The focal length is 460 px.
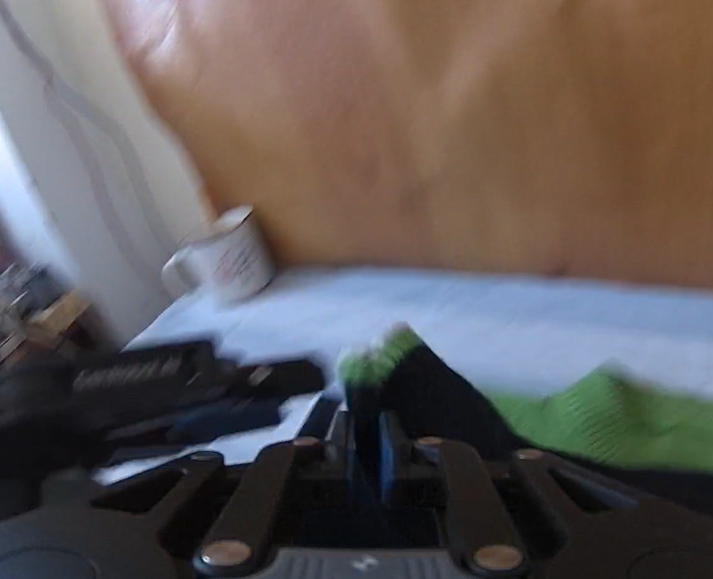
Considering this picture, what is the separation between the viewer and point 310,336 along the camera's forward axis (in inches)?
19.66

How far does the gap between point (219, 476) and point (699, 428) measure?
0.29 m

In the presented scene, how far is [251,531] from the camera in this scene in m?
0.06

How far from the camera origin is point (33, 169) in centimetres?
52.8

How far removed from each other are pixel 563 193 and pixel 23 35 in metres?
0.73

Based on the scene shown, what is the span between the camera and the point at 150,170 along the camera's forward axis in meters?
0.61

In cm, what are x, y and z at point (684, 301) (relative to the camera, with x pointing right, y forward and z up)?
(26.3, 30.5, -0.5)

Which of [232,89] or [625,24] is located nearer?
[625,24]

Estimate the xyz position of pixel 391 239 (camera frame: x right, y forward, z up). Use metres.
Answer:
(0.036, 0.482, 0.052)

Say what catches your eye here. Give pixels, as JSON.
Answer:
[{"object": "green cuff", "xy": [384, 358]}]

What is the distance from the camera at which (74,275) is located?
1.913 feet

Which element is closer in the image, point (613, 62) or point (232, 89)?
point (613, 62)

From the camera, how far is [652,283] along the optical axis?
32.0cm

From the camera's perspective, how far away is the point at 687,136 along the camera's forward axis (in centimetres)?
23.8

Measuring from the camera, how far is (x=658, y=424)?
0.25m

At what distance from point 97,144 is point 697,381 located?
0.75m

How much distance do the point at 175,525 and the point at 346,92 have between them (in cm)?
39.7

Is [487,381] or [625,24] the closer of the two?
[625,24]
